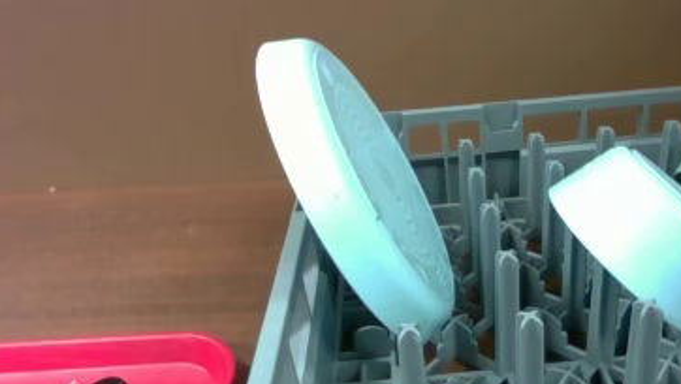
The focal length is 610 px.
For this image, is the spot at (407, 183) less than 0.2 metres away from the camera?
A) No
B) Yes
A
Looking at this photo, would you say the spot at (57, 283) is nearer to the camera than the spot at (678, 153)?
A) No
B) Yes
A
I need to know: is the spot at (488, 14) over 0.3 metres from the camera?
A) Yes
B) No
A
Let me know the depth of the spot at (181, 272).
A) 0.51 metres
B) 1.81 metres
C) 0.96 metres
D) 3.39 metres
A
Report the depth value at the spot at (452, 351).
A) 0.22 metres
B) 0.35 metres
B
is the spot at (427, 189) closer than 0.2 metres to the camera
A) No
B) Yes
A
